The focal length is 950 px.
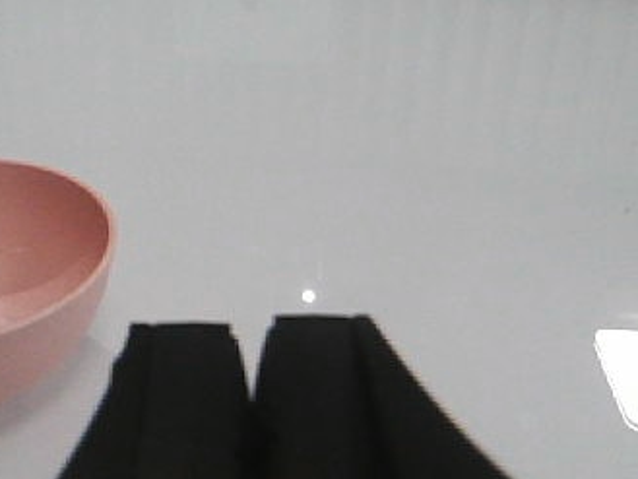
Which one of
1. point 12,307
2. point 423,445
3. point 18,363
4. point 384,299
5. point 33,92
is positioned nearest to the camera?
point 423,445

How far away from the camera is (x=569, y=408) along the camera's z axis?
1.301 ft

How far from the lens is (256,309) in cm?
43.3

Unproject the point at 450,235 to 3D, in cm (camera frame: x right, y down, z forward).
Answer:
(6.7, -0.3, 49.9)

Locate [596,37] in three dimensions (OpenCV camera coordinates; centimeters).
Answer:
(21.8, -16.0, 76.8)

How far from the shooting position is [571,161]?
0.579 metres

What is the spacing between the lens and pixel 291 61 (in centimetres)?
69.0

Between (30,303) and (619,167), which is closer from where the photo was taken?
(30,303)

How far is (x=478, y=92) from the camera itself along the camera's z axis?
0.662m

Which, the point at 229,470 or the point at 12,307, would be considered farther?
the point at 12,307

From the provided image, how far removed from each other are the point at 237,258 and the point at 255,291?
0.027 metres

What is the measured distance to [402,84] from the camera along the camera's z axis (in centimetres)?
66.4

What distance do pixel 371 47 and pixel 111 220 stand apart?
0.398 metres

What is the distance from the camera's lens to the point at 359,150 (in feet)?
1.888

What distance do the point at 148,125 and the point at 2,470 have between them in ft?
0.942

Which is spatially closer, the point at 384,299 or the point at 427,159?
the point at 384,299

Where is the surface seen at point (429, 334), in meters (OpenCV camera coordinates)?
(0.047, 0.040, 0.429)

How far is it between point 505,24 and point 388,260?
37.8 cm

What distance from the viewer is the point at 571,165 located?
577 millimetres

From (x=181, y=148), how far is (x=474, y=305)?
0.204 meters

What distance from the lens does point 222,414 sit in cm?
10.2

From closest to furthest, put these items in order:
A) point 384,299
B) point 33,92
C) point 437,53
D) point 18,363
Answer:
point 18,363
point 384,299
point 33,92
point 437,53

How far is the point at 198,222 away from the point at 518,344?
0.551ft
